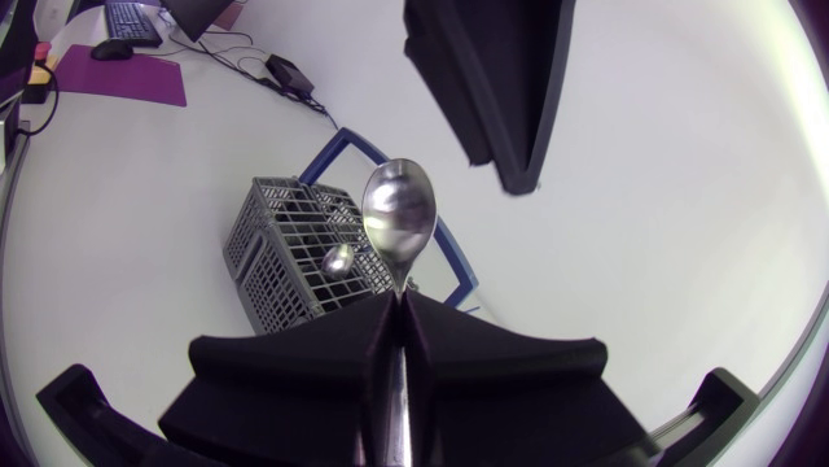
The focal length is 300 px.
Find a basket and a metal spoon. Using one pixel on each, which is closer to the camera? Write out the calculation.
Basket: at (298, 219), depth ≈ 28.8 cm
Metal spoon: at (398, 196), depth ≈ 10.4 cm
Comparison: 10.4 < 28.8
Answer: metal spoon
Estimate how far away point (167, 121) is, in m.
0.385
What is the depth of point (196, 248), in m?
0.292
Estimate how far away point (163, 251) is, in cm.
25.2
